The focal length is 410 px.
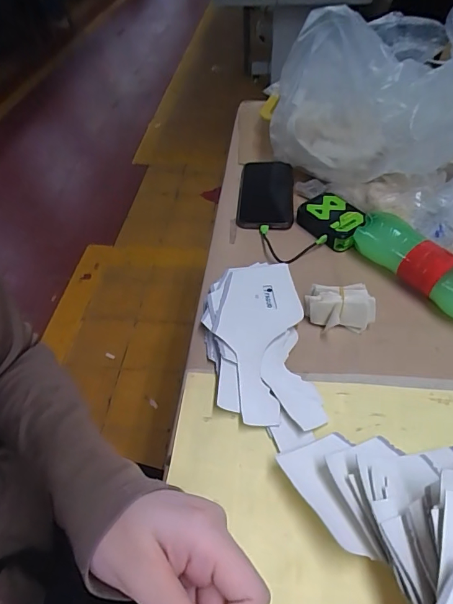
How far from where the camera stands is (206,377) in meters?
0.431

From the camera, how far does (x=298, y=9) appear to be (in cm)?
137.7

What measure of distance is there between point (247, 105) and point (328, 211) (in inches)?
14.94

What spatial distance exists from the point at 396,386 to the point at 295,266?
196mm

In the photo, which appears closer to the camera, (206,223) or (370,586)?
(370,586)

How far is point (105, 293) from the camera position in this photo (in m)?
1.510

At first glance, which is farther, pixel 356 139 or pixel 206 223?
pixel 206 223

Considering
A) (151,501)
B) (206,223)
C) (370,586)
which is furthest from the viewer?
(206,223)

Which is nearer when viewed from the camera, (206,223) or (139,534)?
(139,534)

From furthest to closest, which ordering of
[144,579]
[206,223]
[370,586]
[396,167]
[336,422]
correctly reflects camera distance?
[206,223] > [396,167] > [336,422] > [370,586] > [144,579]

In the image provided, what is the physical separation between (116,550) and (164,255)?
1.419 metres

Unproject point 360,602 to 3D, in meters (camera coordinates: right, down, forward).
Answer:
(0.097, 0.218, 0.298)

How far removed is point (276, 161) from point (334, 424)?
458 mm

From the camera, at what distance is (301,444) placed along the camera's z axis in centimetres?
37.1

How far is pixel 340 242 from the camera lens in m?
0.542

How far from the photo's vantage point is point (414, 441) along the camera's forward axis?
0.378m

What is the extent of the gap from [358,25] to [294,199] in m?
0.230

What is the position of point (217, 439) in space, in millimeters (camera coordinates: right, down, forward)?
(-8, 129, 384)

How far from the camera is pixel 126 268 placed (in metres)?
1.564

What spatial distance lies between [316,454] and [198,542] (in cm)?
18.5

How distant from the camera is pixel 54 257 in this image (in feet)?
5.372

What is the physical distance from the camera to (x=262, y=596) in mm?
200

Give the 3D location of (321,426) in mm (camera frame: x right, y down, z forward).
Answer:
(88, 116, 385)
